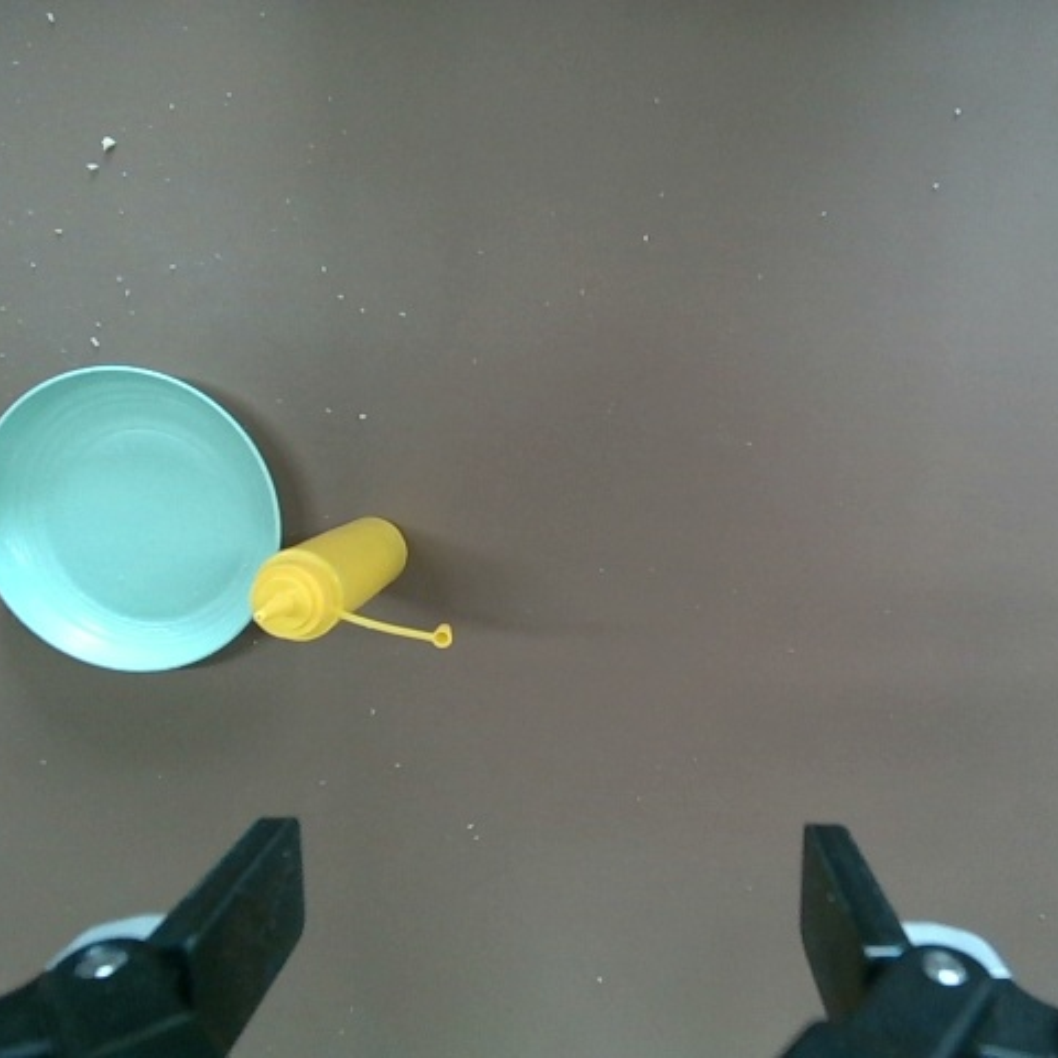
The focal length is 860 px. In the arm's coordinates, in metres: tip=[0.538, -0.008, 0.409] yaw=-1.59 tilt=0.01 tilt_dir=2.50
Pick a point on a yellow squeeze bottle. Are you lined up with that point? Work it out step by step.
Yellow squeeze bottle: pixel (309, 589)
Where the gripper would land: (599, 544)
Gap right in the picture: about -0.141 m
Gap up in the picture: about 0.000 m
Picture right, in the arm's axes = (cos(yaw), sin(yaw)) = (cos(-1.59), sin(-1.59)) = (-0.019, -1.000)
Picture up, in the arm's axes = (-sin(yaw), cos(yaw)) = (1.000, -0.019)
Move = gap right * picture right + gap up * picture up = -0.141 * (-0.019, -1.000) + 0.000 * (1.000, -0.019) = (0.003, 0.141) m
Goal = tip + move = (0.538, -0.008) + (0.003, 0.141) = (0.541, 0.133) m
Length of the move = sqrt(0.003^2 + 0.141^2) = 0.141 m
Lined up (within 0.02 m)? 0.141 >= 0.02, so no
